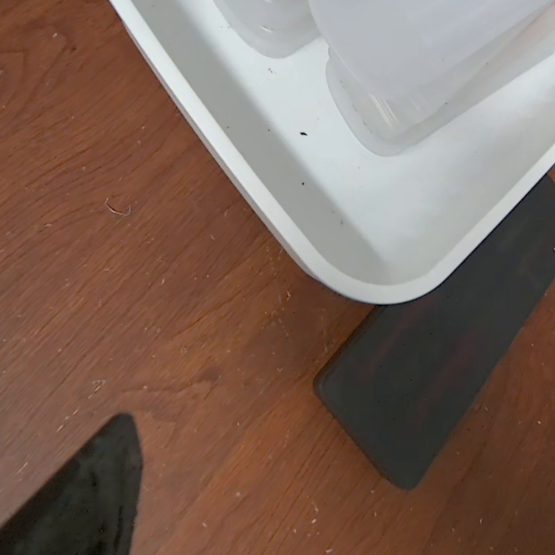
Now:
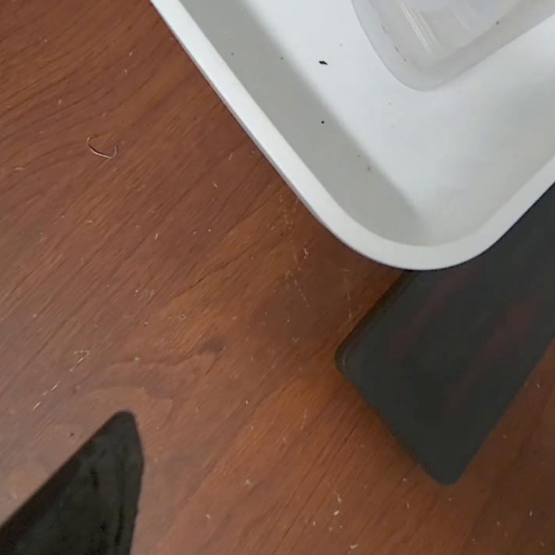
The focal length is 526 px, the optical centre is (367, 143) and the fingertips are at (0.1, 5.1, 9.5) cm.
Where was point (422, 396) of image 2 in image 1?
[386, 415]
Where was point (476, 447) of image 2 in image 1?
[430, 462]
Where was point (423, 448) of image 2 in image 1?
[387, 463]
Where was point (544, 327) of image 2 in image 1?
[488, 355]
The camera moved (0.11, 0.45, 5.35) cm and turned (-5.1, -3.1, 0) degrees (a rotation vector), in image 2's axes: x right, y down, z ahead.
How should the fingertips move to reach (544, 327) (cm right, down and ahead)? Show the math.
In image 1: (488, 355)
Lens distortion: small
Without the rotation = (488, 355) rotated by (5.1, 3.1, 0) degrees = (514, 305)
Disparity in x = 514 - 544 = -30 px
Pixels from centre = 514 - 367 = 147 px
Depth = (focal length * move right - pixels from centre * move ahead) / disparity = (526 * 0.11 - 147 * 5.35) / (-30) = (57.86 - 786.45) / (-30) = -728.59 / (-30) = 24.3 cm
Right of the camera ~ 8.2 cm
Down from the camera ~ 8.0 cm
From the fingertips = (right, down, depth) - fingertips = (8.2, 8.0, 24.3) - (0.1, 5.1, 9.5) = (8.1, 2.9, 14.8) cm
Between the fingers? no
